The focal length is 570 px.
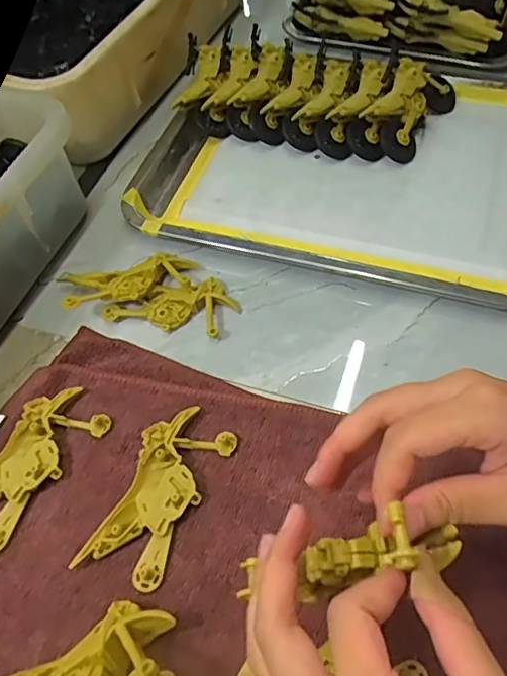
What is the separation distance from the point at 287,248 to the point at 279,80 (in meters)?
0.18

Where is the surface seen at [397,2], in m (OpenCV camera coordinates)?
(0.135, -0.315, 0.498)

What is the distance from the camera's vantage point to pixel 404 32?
1.706 feet

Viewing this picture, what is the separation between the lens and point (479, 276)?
0.41 metres

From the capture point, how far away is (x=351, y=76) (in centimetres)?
48.5

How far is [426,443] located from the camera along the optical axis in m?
0.23

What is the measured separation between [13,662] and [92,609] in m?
0.04

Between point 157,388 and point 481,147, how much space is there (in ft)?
1.14

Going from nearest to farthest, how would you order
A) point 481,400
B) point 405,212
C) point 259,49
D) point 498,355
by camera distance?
point 481,400
point 498,355
point 405,212
point 259,49

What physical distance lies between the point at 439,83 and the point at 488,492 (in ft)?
1.31

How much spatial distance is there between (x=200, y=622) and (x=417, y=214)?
0.33 metres

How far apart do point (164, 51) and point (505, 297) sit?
0.39m

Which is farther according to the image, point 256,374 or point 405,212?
point 405,212

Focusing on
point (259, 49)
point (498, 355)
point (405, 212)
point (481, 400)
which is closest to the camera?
point (481, 400)

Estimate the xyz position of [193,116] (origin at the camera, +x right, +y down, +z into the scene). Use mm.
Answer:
(-56, -209, 522)

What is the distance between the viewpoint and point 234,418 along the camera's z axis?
37.3 cm

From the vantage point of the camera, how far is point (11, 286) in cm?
44.2

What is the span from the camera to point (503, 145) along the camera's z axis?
0.48 metres

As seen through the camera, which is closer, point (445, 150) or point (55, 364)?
point (55, 364)

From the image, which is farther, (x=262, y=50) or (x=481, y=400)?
(x=262, y=50)

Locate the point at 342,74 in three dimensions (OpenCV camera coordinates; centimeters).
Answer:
(8.0, -23.8, 48.6)

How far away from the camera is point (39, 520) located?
357mm

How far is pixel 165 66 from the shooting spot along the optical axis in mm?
541
